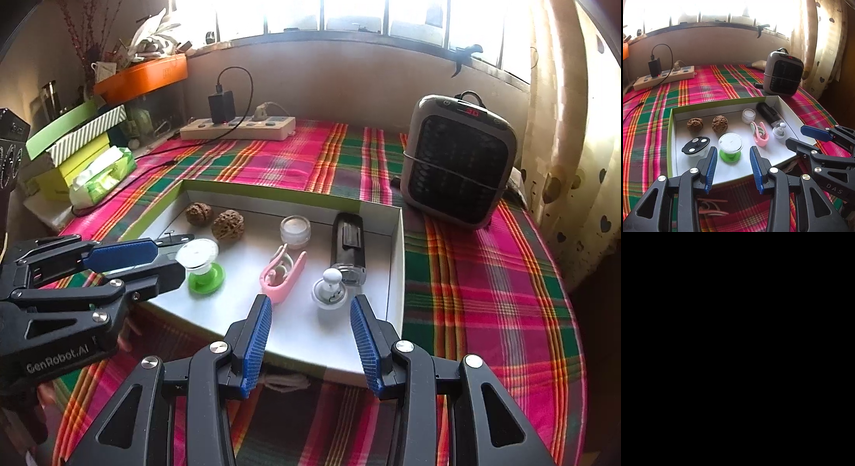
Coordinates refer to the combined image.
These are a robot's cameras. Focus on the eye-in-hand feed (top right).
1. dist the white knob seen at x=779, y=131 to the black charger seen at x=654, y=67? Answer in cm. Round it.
~43 centimeters.
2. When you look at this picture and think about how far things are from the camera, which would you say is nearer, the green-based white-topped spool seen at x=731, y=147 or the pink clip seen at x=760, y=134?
The green-based white-topped spool.
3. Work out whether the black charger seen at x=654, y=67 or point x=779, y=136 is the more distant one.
The black charger seen at x=654, y=67.
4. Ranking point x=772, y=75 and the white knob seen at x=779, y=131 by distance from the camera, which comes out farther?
Point x=772, y=75.
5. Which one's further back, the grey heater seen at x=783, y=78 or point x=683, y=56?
Point x=683, y=56.
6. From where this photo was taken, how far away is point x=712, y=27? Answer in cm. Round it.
~38 centimeters.
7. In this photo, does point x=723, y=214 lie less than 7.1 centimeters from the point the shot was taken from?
No.
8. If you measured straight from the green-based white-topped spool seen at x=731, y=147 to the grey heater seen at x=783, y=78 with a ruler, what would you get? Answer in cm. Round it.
~24 centimeters.
